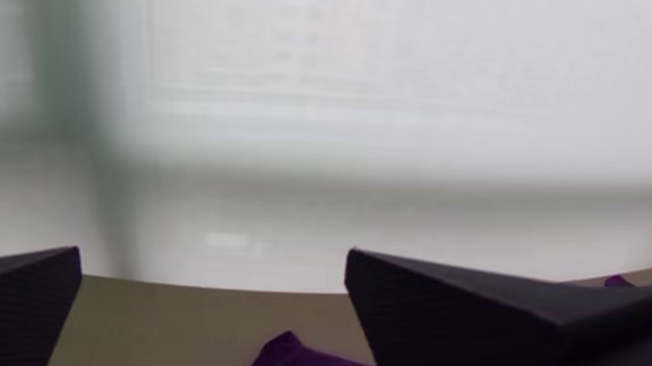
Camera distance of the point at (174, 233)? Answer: about 602 mm
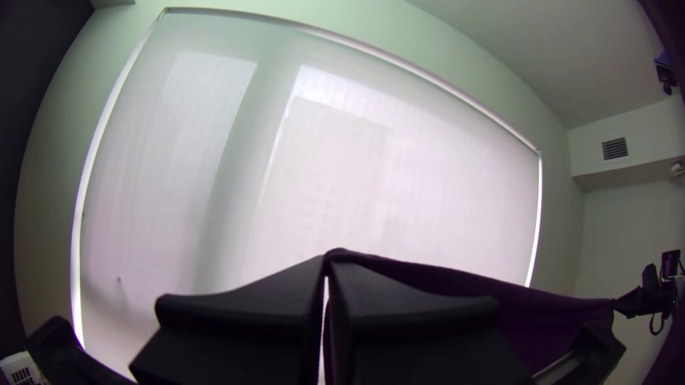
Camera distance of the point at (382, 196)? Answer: about 730 mm
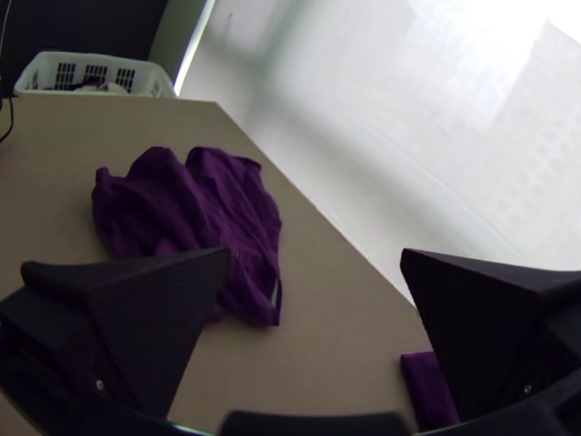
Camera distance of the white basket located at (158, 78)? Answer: about 878 mm
